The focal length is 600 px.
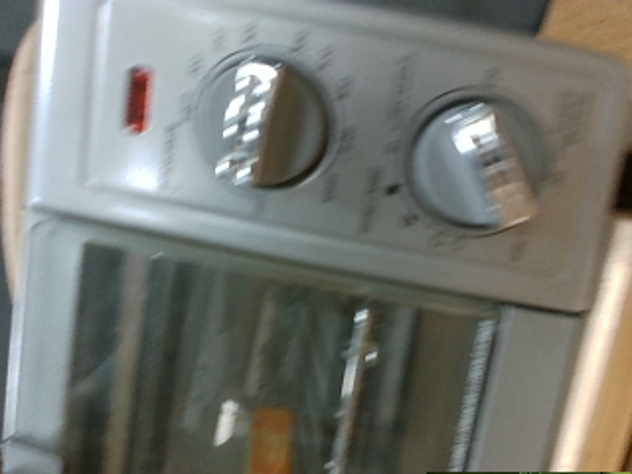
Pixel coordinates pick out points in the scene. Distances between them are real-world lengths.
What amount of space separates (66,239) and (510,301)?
0.14 metres

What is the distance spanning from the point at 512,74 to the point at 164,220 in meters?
0.11

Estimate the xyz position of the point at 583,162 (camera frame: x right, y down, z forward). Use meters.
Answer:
(0.075, -0.021, 0.177)

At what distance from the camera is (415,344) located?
0.627 ft

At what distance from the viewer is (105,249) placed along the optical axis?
0.19 metres

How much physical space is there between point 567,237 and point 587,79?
46 millimetres

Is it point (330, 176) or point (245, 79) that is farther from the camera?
point (330, 176)

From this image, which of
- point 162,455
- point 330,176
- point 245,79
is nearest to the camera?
point 245,79

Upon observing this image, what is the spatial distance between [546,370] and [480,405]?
0.02 metres

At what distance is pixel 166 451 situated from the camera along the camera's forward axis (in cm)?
20.5

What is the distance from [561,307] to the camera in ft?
0.61

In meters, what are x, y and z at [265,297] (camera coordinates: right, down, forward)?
(-0.019, 0.019, 0.191)

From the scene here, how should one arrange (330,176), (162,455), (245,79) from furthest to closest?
1. (162,455)
2. (330,176)
3. (245,79)

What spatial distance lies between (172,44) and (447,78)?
0.260 feet

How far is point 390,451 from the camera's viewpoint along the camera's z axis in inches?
7.86

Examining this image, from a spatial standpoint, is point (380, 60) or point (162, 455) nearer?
point (380, 60)

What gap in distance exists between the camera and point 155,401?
7.93 inches

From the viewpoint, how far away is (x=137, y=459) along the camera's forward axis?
205 mm

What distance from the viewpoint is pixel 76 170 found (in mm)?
186

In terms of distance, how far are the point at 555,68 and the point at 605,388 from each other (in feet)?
0.32

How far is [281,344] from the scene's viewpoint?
0.20 m

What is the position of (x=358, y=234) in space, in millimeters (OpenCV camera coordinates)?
(10, -1, 179)
